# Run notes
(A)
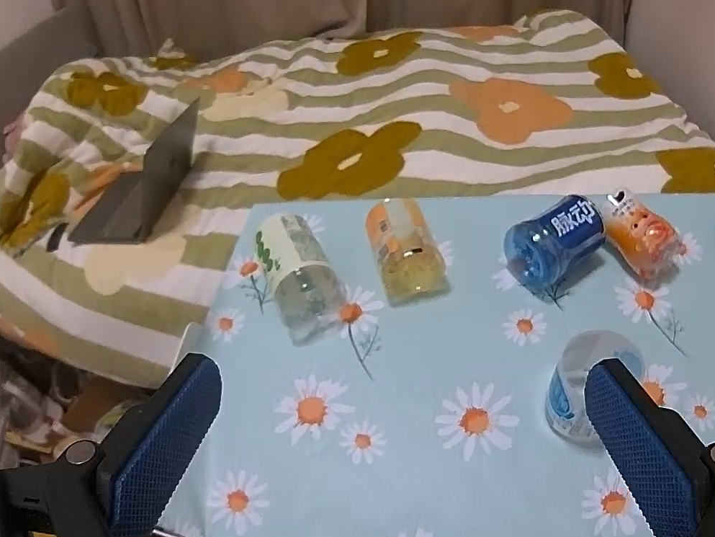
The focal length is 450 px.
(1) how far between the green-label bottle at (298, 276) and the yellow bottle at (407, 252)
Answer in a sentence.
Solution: It comes to 9.6 centimeters.
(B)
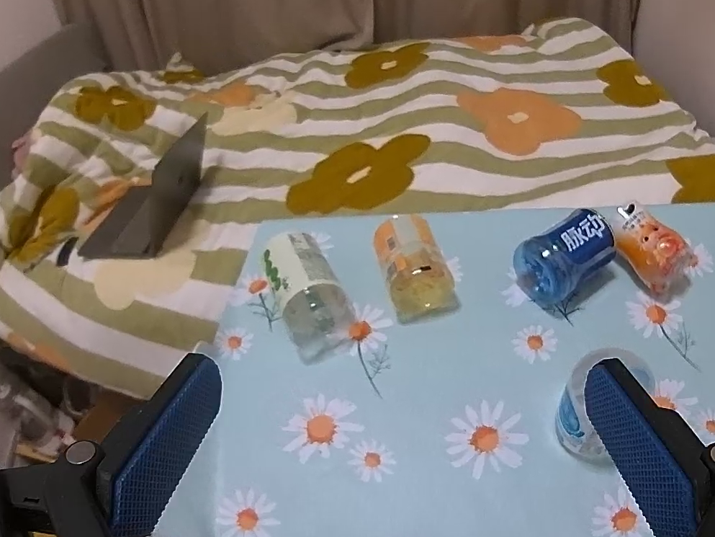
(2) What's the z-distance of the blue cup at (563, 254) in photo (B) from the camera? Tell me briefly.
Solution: 37.0 centimeters from the camera.
